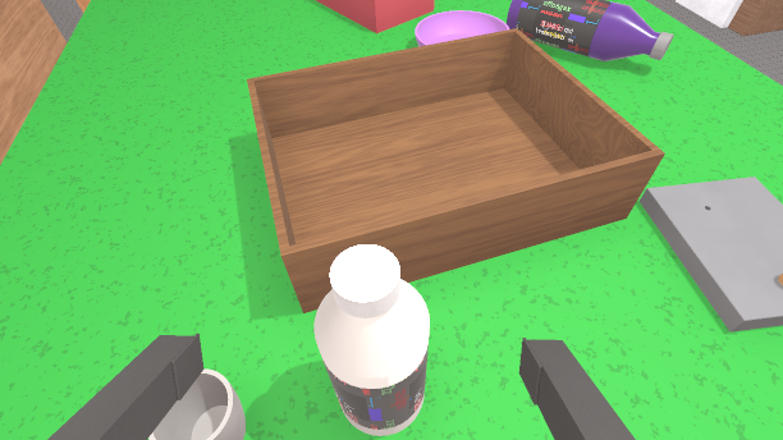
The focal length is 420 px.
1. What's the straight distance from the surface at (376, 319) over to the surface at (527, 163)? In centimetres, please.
About 30.0 cm
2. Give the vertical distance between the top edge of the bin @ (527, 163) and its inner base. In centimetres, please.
About 6.8 cm
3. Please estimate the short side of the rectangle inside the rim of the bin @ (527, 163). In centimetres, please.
About 21.8 cm
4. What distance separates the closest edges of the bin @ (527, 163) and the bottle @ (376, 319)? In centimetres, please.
About 4.7 cm
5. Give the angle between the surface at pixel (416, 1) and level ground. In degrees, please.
About 90 degrees
